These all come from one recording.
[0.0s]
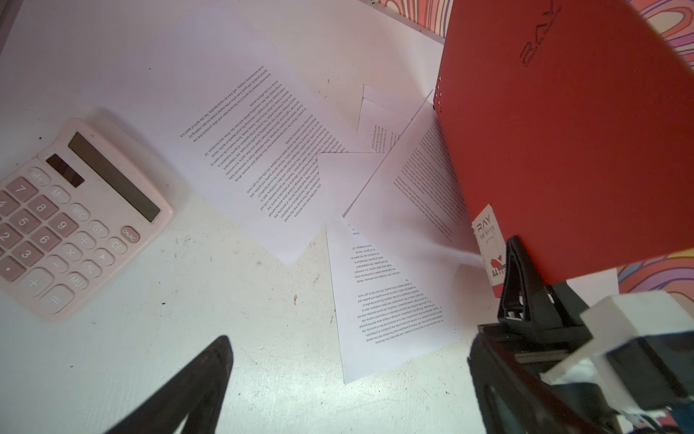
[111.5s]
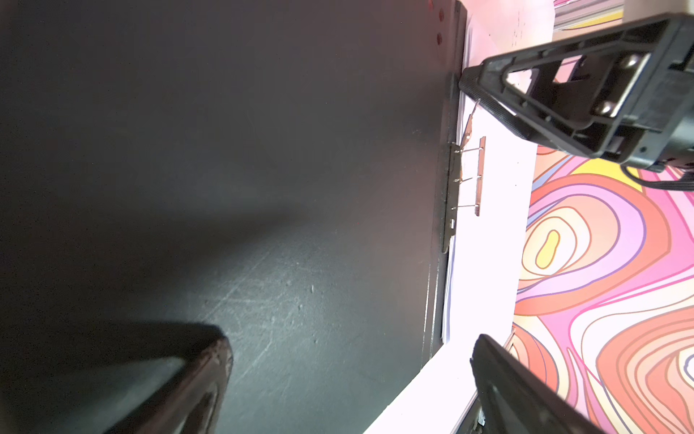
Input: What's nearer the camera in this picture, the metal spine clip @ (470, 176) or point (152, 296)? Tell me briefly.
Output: The nearer to the camera, of the metal spine clip @ (470, 176) and point (152, 296), is point (152, 296).
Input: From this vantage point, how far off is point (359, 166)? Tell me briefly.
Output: The estimated depth of point (359, 166) from the camera is 0.140 meters.
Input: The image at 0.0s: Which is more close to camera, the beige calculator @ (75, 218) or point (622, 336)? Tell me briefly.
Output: Looking at the beige calculator @ (75, 218) and point (622, 336), what sits nearer the lens is point (622, 336).
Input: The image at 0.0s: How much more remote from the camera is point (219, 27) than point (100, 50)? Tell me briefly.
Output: Along the optical axis, point (219, 27) is offset behind point (100, 50) by 0.052 meters.
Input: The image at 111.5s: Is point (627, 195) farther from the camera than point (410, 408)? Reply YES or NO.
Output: YES
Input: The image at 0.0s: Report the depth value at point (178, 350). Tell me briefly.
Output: The distance between the lens and point (178, 350) is 0.261 meters.
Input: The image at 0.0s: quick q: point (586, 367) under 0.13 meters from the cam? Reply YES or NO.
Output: NO
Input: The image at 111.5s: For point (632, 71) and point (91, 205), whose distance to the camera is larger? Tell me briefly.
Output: As for point (632, 71) and point (91, 205), the farther away is point (632, 71).
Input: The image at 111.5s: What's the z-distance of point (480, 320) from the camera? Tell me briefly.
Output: The range from the camera to point (480, 320) is 0.376 meters.
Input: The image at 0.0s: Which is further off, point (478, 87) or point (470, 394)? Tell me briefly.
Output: Between point (478, 87) and point (470, 394), the object deeper in the scene is point (470, 394).
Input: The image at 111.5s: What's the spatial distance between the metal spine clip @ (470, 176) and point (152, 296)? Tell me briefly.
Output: Going straight from the metal spine clip @ (470, 176) to point (152, 296) covers 0.283 meters.
